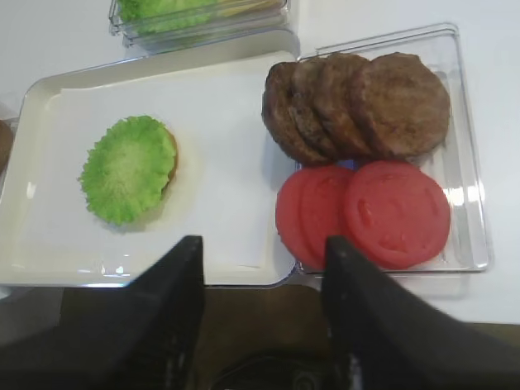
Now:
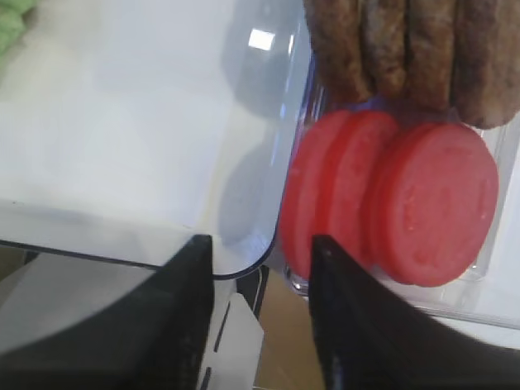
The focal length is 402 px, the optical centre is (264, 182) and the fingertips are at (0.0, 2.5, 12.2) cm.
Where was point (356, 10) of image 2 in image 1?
[291, 119]
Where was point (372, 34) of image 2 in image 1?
[300, 126]
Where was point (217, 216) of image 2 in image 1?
[273, 258]
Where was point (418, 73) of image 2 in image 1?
[334, 137]
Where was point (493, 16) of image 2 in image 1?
[362, 99]
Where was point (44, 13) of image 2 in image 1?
[179, 175]
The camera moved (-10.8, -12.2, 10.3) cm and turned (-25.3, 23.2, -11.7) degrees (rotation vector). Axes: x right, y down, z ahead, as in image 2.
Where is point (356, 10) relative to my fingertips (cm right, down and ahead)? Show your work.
In image 1: (291, 119)
Lens distortion: small
Without the rotation = (291, 119) rotated by (25.3, -23.2, 11.7) degrees = (147, -113)
Parallax in x = 147 - 356 = -209 px
Pixels from centre = 147 - 264 = -117 px
Depth = (focal length * move right - pixels from centre * move ahead) / parallax = (402 * (-10.8) - (-117) * 10.3) / (-209) = (-4341.6 - (-1205.1)) / (-209) = -3136.5 / (-209) = 15.0 cm
Right of the camera = (x - centre x) * depth / focal length = (356 - 264) * 15.0 / 402 = 3.4 cm
Down from the camera = (y - centre y) * depth / focal length = (10 - 182) * 15.0 / 402 = -6.4 cm
From the fingertips = (right, down, depth) - fingertips = (3.4, -6.4, 15.0) - (0.0, 2.5, 12.2) = (3.4, -8.9, 2.8) cm
If I closed now, would that point be between the fingertips? no
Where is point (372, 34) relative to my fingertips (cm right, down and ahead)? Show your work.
In image 1: (300, 126)
Lens distortion: small
Without the rotation = (300, 126) rotated by (25.3, -23.2, 11.7) degrees = (157, -98)
Parallax in x = 157 - 372 = -215 px
Pixels from centre = 157 - 264 = -107 px
Depth = (focal length * move right - pixels from centre * move ahead) / parallax = (402 * (-10.8) - (-107) * 10.3) / (-215) = (-4341.6 - (-1102.1)) / (-215) = -3239.5 / (-215) = 15.1 cm
Right of the camera = (x - centre x) * depth / focal length = (372 - 264) * 15.1 / 402 = 4.1 cm
Down from the camera = (y - centre y) * depth / focal length = (34 - 182) * 15.1 / 402 = -5.6 cm
From the fingertips = (right, down, depth) - fingertips = (4.1, -5.6, 15.1) - (0.0, 2.5, 12.2) = (4.1, -8.1, 2.9) cm
If I closed now, would that point be between the fingertips? no
